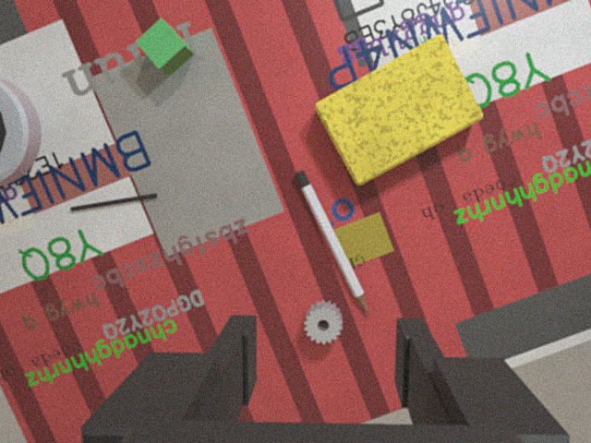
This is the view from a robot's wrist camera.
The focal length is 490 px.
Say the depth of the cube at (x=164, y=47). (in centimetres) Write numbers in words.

thirty-seven centimetres

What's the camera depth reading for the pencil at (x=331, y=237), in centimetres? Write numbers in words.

forty centimetres

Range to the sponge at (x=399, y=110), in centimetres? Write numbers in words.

thirty-six centimetres

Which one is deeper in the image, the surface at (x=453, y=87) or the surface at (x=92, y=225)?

the surface at (x=92, y=225)

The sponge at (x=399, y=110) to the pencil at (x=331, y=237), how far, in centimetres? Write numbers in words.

eleven centimetres

